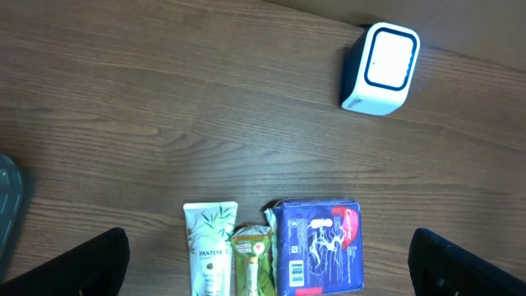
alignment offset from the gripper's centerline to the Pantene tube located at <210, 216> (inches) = left 3.0 and down 7.1
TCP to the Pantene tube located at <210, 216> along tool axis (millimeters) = 227
